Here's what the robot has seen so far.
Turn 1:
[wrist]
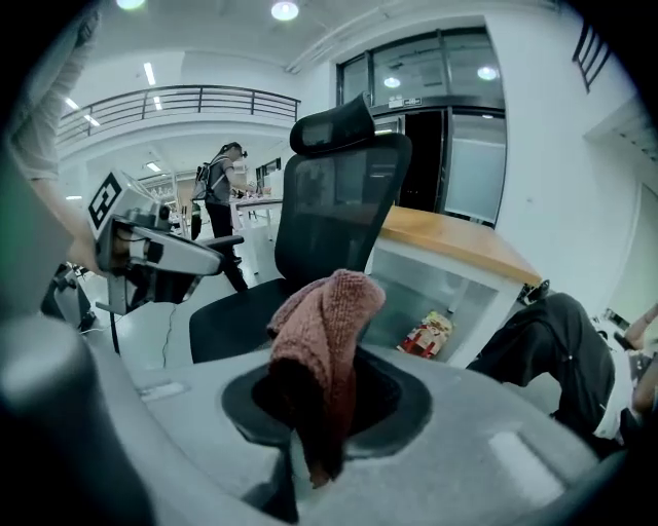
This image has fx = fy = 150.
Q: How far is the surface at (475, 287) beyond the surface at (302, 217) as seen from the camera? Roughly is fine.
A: 894 millimeters.
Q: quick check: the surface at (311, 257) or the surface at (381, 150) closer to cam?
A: The surface at (381, 150).
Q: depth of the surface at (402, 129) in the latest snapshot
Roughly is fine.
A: 2164 millimeters.
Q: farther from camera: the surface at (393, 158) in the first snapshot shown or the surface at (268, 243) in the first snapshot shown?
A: The surface at (268, 243) in the first snapshot shown.
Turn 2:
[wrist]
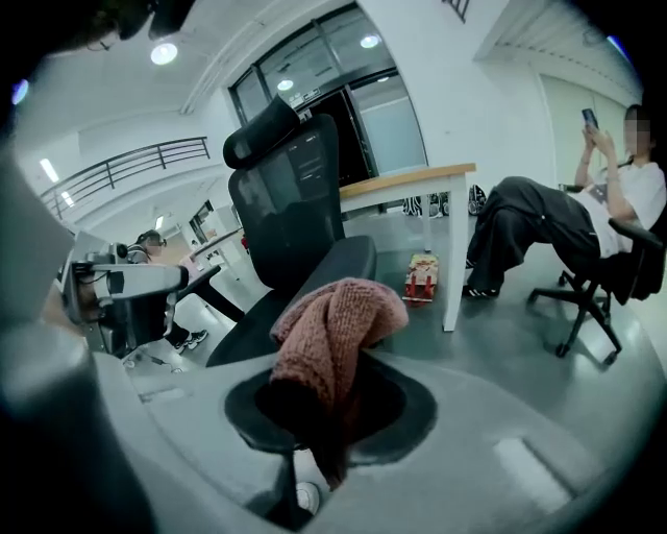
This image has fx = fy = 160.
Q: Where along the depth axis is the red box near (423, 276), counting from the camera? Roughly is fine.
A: 900 millimeters.
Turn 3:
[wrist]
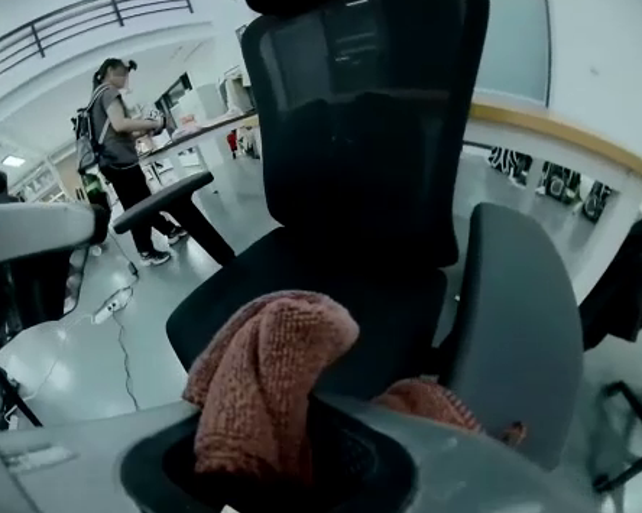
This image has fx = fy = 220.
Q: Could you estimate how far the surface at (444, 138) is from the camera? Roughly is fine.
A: 326 millimeters.
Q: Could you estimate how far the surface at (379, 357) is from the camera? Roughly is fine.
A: 324 millimeters.
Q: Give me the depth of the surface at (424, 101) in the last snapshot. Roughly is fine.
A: 318 millimeters.
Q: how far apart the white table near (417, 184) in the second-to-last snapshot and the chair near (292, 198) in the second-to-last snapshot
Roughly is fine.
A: 381 millimeters.
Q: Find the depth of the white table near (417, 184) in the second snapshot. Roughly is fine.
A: 378 millimeters.
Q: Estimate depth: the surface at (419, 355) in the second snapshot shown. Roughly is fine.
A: 641 millimeters.
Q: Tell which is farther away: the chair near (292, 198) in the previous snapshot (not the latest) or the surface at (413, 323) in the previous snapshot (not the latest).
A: The surface at (413, 323) in the previous snapshot (not the latest).
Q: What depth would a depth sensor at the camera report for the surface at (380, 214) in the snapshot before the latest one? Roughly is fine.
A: 2921 millimeters.
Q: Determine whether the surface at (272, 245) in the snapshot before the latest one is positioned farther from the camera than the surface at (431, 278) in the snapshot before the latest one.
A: Nope.
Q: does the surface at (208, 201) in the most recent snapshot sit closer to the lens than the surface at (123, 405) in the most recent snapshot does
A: Nope.
